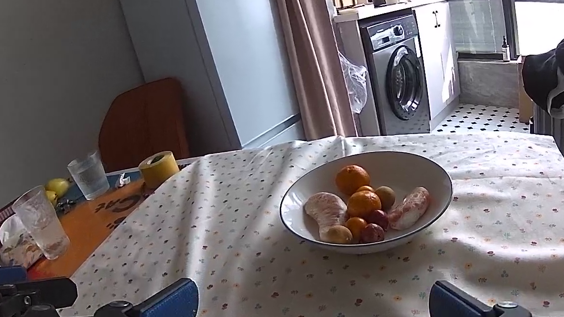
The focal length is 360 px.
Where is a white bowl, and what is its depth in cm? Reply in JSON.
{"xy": [402, 172], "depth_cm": 47.1}
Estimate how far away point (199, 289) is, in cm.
39.5
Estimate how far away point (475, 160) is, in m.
0.50
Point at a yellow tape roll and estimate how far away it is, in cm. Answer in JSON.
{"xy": [160, 167], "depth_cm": 68.7}
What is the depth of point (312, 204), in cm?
45.5
